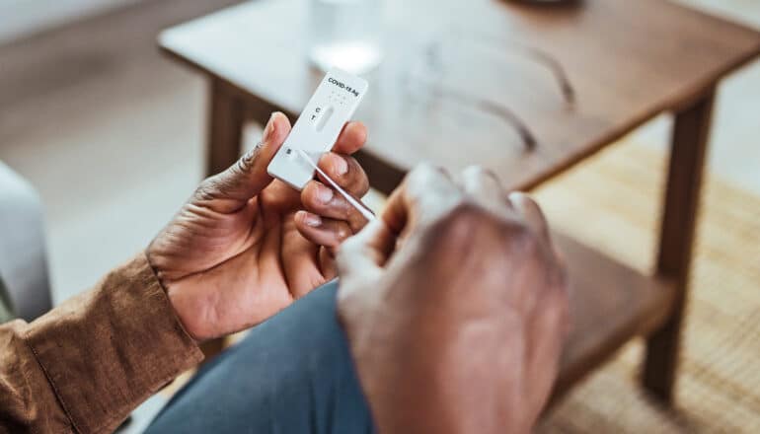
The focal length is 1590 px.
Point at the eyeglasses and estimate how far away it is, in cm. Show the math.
Location: (494, 55)
Edge pixels: (416, 55), (573, 99)
Size in pixels = sqrt((573 - 416)**2 + (99 - 55)**2) = 163 px
True size ~ 14.1 cm
Depth = focal length * true size / size in pixels = 1590 * 14.1 / 163 = 137.5 cm
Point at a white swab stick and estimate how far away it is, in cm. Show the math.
Location: (340, 190)
Edge pixels: (298, 150), (374, 219)
Size in pixels = sqrt((374 - 298)**2 + (219 - 150)**2) = 103 px
True size ~ 5.8 cm
Depth = focal length * true size / size in pixels = 1590 * 5.8 / 103 = 89.5 cm
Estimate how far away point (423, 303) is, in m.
0.71
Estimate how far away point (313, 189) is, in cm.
90.4
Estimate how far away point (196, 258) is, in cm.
96.4
